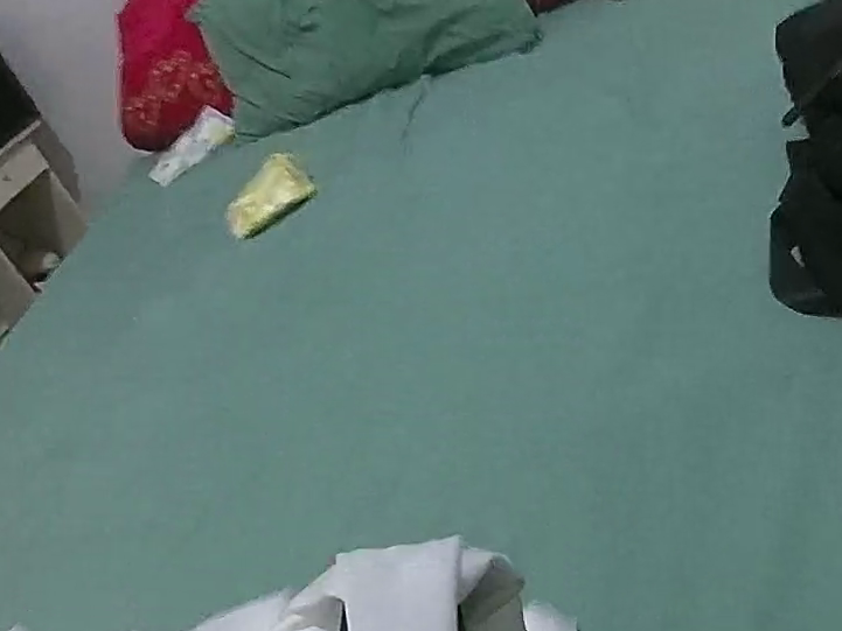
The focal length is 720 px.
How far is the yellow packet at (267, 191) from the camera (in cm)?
85.6
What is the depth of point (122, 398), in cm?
68.0
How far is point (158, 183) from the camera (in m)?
1.288
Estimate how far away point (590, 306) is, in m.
0.449
